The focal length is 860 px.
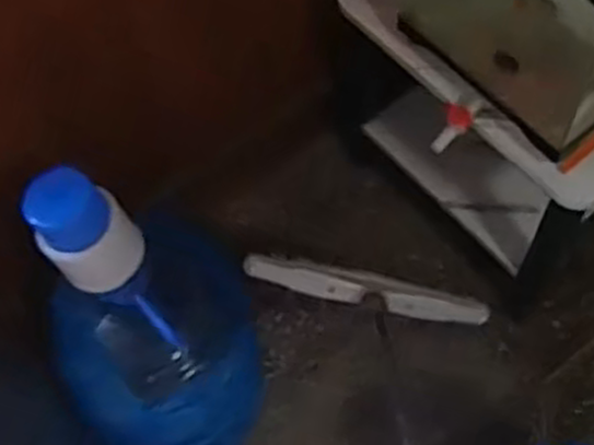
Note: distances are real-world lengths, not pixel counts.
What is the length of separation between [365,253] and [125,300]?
746 millimetres

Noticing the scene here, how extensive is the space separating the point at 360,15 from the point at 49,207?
0.569 metres

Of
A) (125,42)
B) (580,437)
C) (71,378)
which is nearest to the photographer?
(71,378)

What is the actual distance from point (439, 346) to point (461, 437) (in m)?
0.160

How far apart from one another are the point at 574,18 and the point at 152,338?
0.679 meters

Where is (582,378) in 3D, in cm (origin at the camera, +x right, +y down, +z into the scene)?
(49.5, 27.1, 148.4)

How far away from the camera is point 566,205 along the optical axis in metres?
1.168

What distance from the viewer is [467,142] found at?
1.422 meters

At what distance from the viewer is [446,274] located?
1.602 metres

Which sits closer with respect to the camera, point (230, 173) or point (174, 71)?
point (174, 71)

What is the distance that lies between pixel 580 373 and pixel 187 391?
719mm

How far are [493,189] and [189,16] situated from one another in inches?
22.44

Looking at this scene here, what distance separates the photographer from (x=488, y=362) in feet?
4.744

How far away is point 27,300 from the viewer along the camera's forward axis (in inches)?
50.08

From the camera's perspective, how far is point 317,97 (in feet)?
5.093

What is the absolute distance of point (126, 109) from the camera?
4.278ft

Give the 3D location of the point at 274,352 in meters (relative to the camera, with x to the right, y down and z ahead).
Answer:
(-0.040, 0.230, 1.522)

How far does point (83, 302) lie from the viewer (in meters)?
1.101

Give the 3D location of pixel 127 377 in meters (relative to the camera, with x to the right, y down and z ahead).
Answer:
(-0.220, 0.202, 1.124)

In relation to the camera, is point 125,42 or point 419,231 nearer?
point 125,42

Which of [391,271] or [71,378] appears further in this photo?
[391,271]

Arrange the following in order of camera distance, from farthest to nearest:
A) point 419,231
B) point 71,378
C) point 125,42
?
point 419,231, point 125,42, point 71,378

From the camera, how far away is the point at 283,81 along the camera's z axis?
1.497 meters
